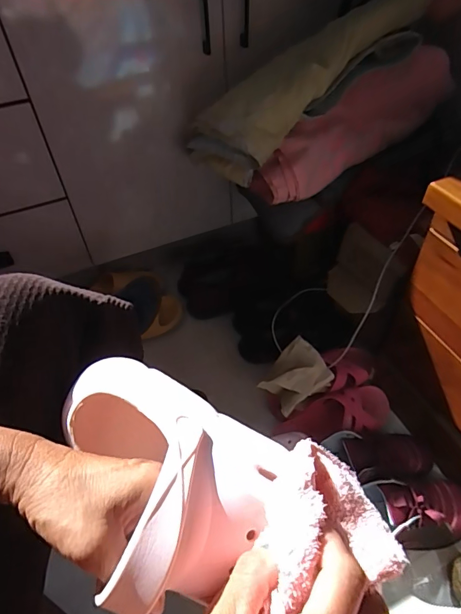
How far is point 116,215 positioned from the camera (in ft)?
3.188

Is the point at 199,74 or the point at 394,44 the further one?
the point at 199,74

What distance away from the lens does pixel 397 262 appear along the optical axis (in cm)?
74.9

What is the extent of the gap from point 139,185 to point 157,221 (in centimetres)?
11.2

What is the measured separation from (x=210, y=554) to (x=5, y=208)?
82.9cm

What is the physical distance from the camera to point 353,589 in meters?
0.191

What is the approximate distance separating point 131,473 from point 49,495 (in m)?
0.045

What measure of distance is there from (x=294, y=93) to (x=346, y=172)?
0.699 ft

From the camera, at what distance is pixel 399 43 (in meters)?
0.729

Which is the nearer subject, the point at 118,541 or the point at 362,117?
the point at 118,541

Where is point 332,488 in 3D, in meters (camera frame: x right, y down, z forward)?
(0.060, 0.106, 0.247)

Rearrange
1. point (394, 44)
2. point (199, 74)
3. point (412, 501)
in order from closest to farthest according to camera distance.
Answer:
point (412, 501) → point (394, 44) → point (199, 74)

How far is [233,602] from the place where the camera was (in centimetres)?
20.5

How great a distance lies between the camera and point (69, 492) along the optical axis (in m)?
0.233

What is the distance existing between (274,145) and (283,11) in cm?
25.9

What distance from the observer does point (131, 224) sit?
100.0 cm

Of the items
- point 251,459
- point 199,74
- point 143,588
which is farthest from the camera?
point 199,74

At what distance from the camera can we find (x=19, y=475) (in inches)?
9.37

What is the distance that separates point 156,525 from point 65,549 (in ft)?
0.157

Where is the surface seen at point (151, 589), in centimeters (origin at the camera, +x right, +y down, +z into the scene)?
(-4.1, 14.6, 21.8)

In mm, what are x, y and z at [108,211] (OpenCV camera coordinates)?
(-288, -224, 960)

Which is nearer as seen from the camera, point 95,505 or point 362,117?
point 95,505

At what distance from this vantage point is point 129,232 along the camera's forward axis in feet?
3.335
